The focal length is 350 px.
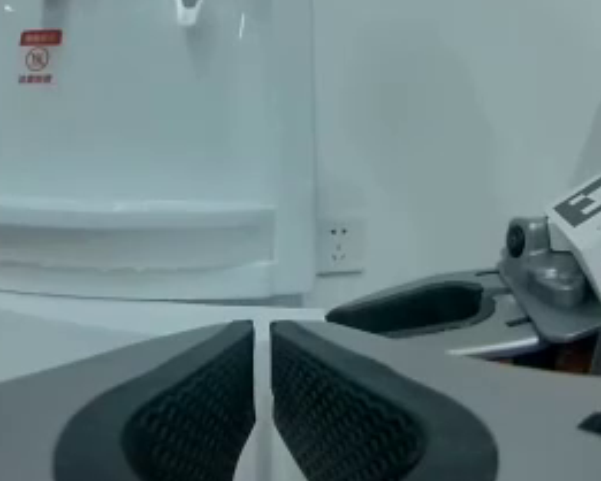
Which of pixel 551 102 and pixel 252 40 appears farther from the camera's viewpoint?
pixel 551 102

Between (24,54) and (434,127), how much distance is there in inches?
22.11

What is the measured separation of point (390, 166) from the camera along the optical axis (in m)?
0.533

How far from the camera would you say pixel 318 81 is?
48.7 cm

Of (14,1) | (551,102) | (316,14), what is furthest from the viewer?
(551,102)

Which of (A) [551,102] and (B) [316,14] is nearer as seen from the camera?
(B) [316,14]

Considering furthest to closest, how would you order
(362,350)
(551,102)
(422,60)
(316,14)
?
(551,102)
(422,60)
(316,14)
(362,350)

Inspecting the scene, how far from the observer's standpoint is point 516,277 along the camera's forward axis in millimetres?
178

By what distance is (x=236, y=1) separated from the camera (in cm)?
21.2

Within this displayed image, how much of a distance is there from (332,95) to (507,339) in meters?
0.442

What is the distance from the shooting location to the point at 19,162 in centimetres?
19.6

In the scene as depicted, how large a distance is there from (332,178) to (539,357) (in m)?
0.403

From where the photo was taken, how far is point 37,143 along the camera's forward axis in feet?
0.648

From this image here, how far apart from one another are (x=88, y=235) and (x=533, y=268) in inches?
8.90

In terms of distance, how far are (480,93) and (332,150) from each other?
1.004 ft

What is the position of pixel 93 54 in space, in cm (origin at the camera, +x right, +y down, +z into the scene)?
(-14.8, -12.8, 19.6)

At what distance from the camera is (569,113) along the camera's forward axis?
2.031 feet

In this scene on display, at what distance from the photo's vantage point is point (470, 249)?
0.591 meters

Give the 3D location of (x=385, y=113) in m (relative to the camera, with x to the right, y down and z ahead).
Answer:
(0.138, -0.195, 0.519)

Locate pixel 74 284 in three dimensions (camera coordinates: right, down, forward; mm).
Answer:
(-133, 32, 188)

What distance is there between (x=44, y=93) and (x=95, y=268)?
13.4cm

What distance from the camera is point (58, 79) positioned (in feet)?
0.634
